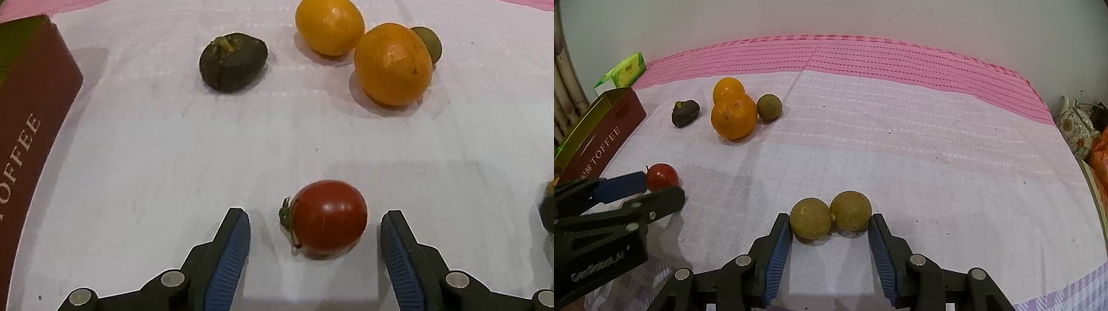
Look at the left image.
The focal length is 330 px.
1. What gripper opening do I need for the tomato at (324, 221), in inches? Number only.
1.2
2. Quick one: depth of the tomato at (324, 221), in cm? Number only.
10.8
